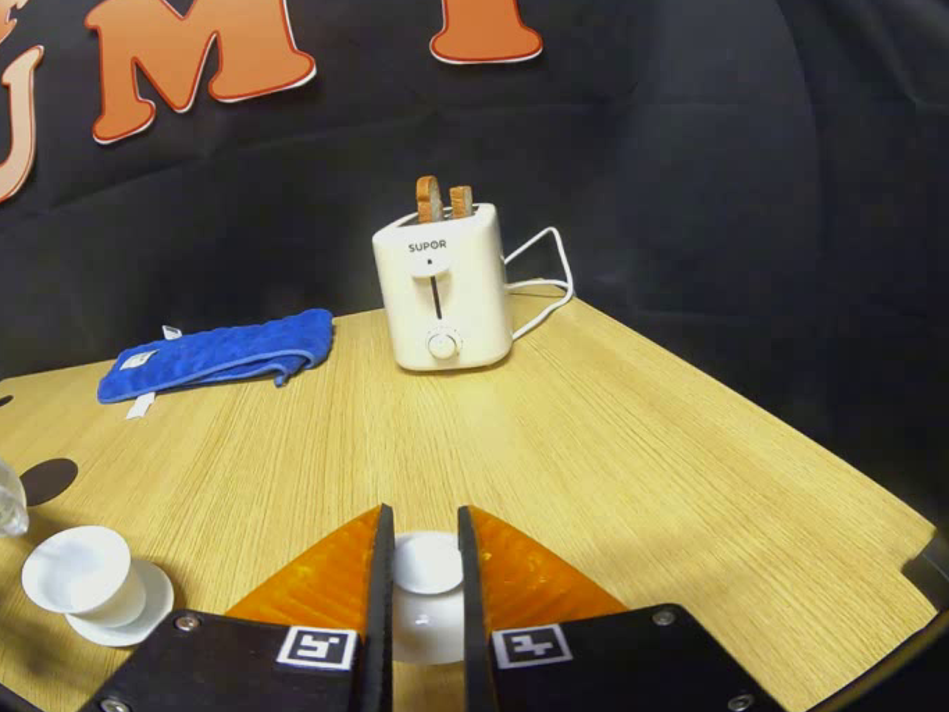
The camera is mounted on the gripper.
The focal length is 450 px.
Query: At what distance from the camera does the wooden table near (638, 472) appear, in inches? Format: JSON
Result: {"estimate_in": 9.5}
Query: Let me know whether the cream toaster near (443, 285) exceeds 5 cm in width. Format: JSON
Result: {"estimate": true}
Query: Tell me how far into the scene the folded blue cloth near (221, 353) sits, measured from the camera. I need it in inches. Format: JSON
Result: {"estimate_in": 21.2}
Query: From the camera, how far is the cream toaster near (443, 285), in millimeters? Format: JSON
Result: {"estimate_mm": 413}
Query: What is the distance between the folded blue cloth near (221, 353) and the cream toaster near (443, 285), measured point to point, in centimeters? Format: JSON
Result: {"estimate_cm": 31.8}
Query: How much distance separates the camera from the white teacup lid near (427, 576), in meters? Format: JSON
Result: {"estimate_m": 0.112}
